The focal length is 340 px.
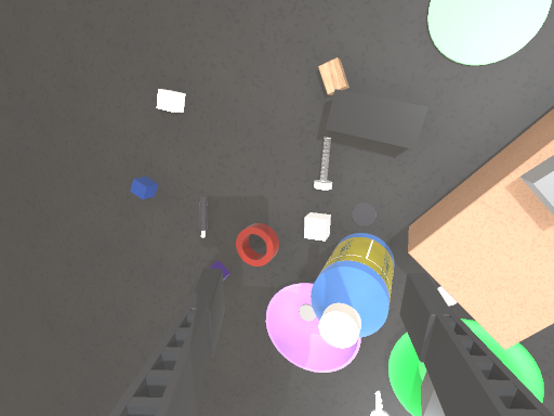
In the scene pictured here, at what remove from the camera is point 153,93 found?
0.428m

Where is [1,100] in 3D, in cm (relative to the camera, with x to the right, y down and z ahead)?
(-42.2, -16.5, 52.8)

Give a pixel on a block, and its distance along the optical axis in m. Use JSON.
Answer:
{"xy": [317, 226], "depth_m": 0.365}

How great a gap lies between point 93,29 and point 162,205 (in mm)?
238

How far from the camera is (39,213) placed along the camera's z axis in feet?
1.826

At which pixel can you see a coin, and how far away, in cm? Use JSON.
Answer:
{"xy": [364, 215], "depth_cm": 36.6}

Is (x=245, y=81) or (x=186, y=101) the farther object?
(x=186, y=101)

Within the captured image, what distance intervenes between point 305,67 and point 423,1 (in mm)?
118

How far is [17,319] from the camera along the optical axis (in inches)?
25.48

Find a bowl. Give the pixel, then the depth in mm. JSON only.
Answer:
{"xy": [303, 333], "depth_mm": 424}

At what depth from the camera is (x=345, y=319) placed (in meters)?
0.252

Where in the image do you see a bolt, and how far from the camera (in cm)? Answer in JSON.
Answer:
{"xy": [325, 167], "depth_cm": 35.9}

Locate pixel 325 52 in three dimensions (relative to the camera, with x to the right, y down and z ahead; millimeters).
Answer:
(48, -155, 345)

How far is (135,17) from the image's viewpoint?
0.413 m

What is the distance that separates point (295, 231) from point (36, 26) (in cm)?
45.1

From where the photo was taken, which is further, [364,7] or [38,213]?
[38,213]

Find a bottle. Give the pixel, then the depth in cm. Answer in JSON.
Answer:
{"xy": [354, 289], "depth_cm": 27.3}

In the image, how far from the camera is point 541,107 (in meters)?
0.293

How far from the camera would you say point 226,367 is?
488 millimetres

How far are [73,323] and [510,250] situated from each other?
64.2cm

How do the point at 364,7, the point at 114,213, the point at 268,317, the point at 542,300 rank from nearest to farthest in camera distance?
the point at 542,300 → the point at 364,7 → the point at 268,317 → the point at 114,213

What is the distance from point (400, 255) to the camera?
364 mm
